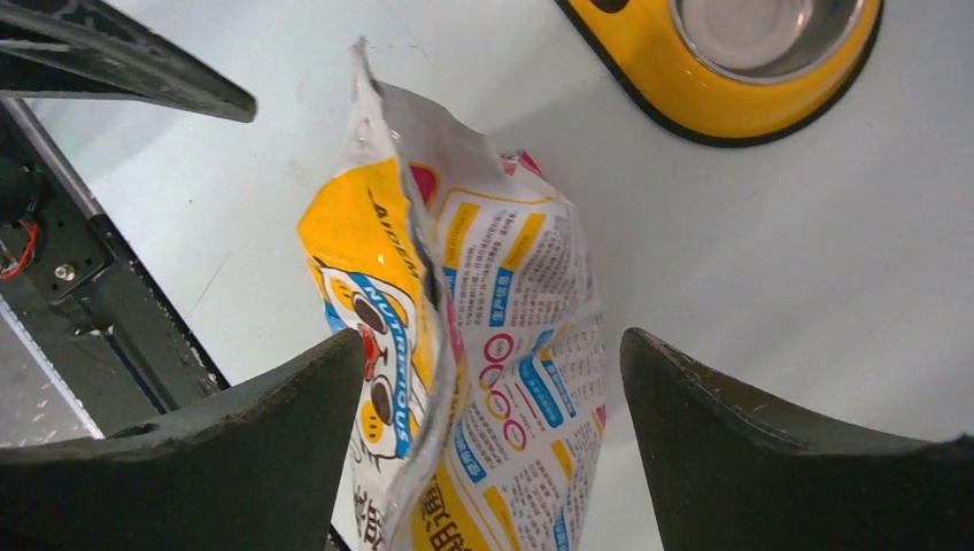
For alignment with the yellow double-bowl feeder, what lateral step should the arm take, in m?
0.195 metres right
Looking at the image, how far left or right of the fingertips is the pet food bag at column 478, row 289, in m?
0.006 metres left
find the forward offset of the pet food bag from the fingertips along the approach axis
I need it in m.
Approximately 0.074 metres
